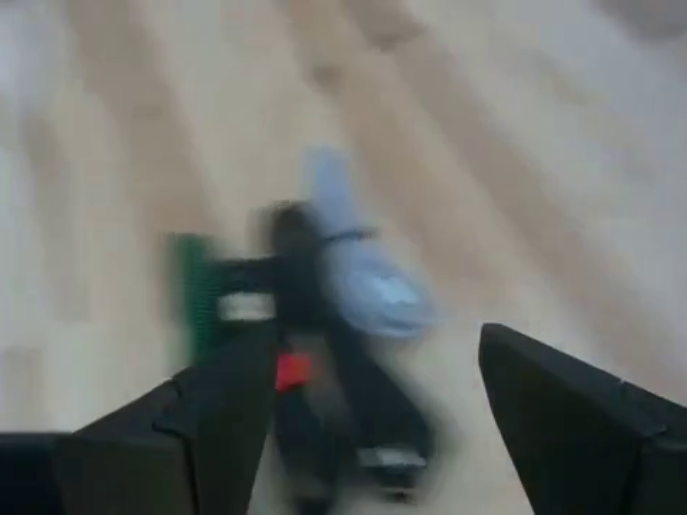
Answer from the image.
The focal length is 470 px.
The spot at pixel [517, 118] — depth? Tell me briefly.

The spot at pixel [517, 118] lies at roughly 0.261 m from the camera.

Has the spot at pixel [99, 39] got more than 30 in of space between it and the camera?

No.

